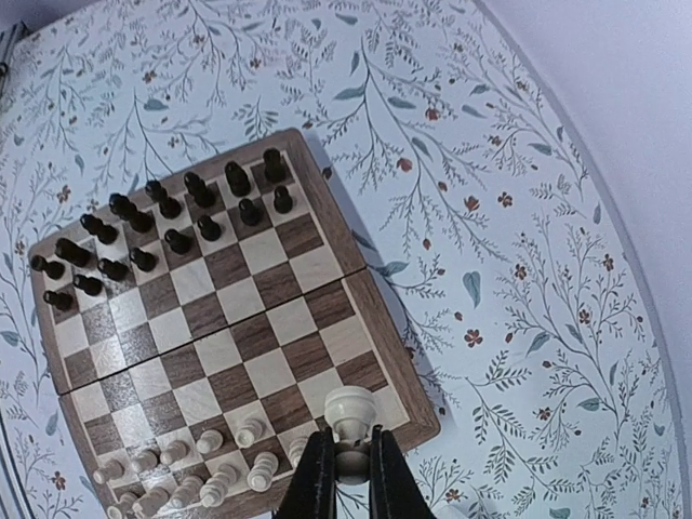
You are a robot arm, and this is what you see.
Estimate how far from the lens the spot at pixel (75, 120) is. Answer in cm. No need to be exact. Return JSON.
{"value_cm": 32}

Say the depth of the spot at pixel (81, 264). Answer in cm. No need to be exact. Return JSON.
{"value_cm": 26}

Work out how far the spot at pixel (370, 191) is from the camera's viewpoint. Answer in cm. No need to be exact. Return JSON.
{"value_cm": 33}

